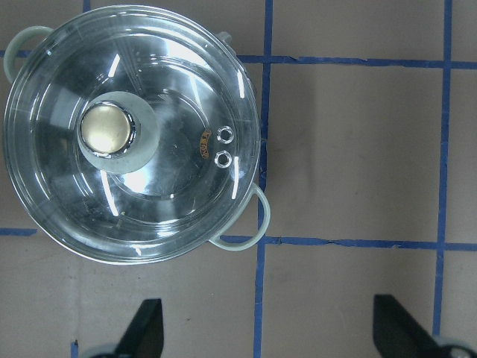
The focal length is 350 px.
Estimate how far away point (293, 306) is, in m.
0.46
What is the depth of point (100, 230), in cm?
34.7
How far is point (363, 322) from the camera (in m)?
0.46
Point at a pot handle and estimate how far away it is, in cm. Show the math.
Position in the image: (216, 240)
Endpoints: (226, 250), (266, 198)
Span in pixels = sqrt((266 - 226)**2 + (250 - 198)**2) = 66 px
Physical span ~ 6.5 cm
Distance = focal length * physical span / span in pixels = 350 * 6.5 / 66 = 34.5 cm
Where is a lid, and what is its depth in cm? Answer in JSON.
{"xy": [131, 134], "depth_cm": 26.2}
